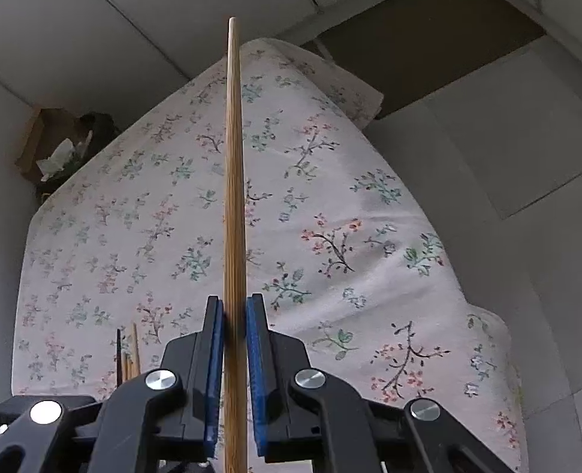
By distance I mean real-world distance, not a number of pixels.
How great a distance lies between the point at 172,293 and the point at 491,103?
66.2 centimetres

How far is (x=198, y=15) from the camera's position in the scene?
76.8cm

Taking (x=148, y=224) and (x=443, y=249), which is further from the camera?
(x=148, y=224)

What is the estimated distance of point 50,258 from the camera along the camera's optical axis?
1.687ft

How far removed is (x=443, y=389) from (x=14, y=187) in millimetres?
939

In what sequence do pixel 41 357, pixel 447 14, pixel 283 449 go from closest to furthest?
pixel 283 449 < pixel 41 357 < pixel 447 14

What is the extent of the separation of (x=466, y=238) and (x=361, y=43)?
0.582 m

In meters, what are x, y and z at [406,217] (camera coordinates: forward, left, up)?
(0.291, -0.094, 0.014)

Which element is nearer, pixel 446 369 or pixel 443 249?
pixel 446 369

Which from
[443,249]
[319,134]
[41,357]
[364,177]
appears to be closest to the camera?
[443,249]

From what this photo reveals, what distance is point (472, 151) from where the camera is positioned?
23.91 inches

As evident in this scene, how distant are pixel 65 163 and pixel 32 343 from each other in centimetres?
41.3

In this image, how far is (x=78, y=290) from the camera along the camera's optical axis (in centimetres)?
44.1

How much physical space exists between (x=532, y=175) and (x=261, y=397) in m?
0.639

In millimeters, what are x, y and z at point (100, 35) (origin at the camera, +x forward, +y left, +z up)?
(732, 459, 506)

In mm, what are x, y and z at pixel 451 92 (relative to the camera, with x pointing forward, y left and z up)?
(674, -341, 288)

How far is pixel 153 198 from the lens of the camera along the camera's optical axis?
440 millimetres

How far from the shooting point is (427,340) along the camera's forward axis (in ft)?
0.757

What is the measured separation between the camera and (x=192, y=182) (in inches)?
16.32

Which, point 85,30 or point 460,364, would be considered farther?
point 85,30

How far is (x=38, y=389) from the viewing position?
0.398 m

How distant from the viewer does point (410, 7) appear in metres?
0.817

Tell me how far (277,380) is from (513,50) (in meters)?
0.853
